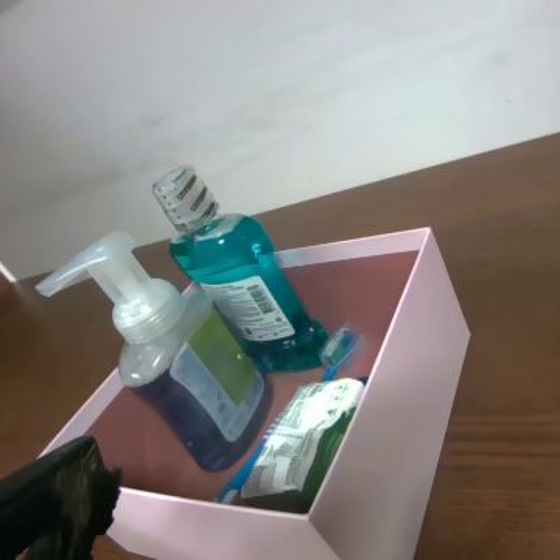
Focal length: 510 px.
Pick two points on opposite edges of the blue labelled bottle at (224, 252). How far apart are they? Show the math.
Real size ~ 17.5 cm
Opposite edges: (166, 176), (313, 367)
Size in pixels = sqrt((313 - 166)**2 + (367 - 176)**2) = 241 px
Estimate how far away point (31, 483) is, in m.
0.074
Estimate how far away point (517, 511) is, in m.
0.247
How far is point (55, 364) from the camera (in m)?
0.599
